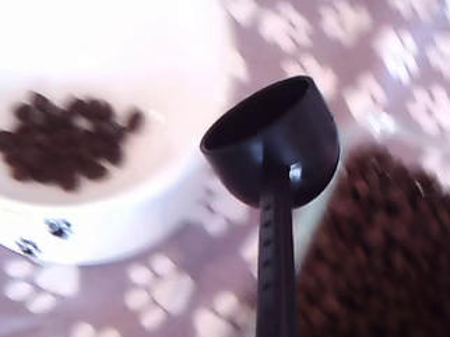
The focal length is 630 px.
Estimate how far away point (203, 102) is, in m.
0.257
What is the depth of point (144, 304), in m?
0.284
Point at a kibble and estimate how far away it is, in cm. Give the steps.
Position in the image: (56, 146)
Edge pixels: (3, 129), (124, 153)
Size in the image = √((124 - 3)² + (153 - 129)²) = 123 px
Physical size ≈ 5.3 cm
Distance from the camera = focal length × physical size / size in the image = 630 × 5.3 / 123 = 27.1 cm
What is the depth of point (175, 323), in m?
0.280
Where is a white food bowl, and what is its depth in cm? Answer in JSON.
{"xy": [63, 6], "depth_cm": 27.7}
